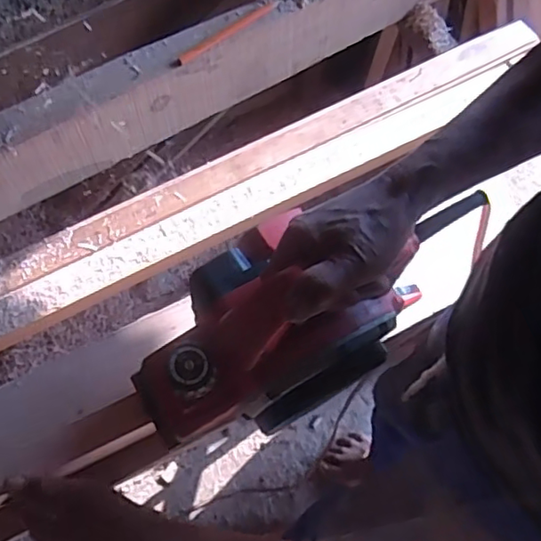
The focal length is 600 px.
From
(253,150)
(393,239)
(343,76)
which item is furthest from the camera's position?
(343,76)

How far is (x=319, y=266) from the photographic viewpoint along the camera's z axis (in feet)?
1.356

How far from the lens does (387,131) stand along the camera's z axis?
2.713 feet

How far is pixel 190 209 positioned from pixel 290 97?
77.9 cm

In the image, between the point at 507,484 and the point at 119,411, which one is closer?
the point at 507,484

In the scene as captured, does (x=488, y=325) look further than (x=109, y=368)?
No

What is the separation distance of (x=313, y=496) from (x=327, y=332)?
0.829 meters

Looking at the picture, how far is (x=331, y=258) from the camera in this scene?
16.32 inches

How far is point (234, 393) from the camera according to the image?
486mm

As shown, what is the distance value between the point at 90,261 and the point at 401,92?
0.516 metres

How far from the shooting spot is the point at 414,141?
822 millimetres

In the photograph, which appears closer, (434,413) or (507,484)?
(507,484)

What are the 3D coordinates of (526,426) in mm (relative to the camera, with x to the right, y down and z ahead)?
(161, 97, 396)

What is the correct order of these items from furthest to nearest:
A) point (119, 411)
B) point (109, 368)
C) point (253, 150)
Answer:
point (253, 150) > point (109, 368) > point (119, 411)

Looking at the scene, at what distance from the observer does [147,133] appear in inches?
32.19

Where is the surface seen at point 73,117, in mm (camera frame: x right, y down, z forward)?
(-245, -192, 716)

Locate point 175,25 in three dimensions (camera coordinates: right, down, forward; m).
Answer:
(-0.175, -0.455, 1.067)

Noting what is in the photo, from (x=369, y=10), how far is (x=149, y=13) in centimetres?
38.0

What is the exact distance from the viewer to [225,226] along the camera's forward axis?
2.498ft

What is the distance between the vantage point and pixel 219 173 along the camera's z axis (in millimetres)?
822

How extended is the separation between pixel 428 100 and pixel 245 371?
0.549 metres

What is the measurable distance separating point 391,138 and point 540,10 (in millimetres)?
422

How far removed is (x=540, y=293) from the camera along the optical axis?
1.208ft
